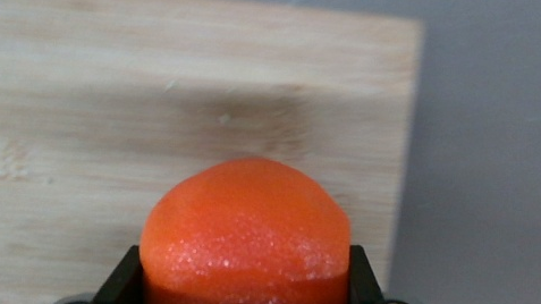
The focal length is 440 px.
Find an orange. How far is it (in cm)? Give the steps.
Position in the image: (243, 248)
Endpoints: (141, 262), (348, 262)
Span in pixels = 348 - 141 = 207 px
Real span ~ 6.6 cm
Depth = focal length * real span / span in pixels = 440 * 6.6 / 207 = 14.0 cm
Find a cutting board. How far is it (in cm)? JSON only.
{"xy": [67, 101], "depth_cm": 19.7}
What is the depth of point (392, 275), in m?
0.23
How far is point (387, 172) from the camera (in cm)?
20.8
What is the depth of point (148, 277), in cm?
13.7
